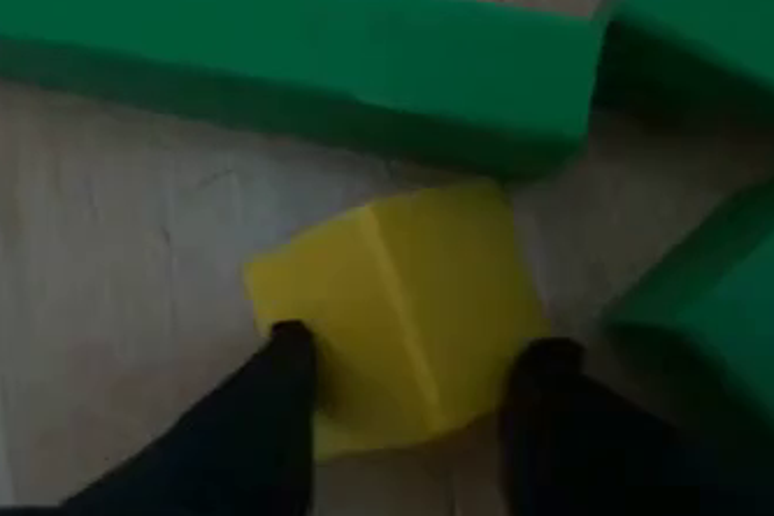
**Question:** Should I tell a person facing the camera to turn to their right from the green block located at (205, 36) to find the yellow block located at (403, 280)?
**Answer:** no

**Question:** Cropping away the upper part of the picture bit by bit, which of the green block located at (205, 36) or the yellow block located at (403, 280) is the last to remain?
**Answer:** the yellow block

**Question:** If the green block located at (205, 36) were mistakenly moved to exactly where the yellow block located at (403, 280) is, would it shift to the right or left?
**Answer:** right

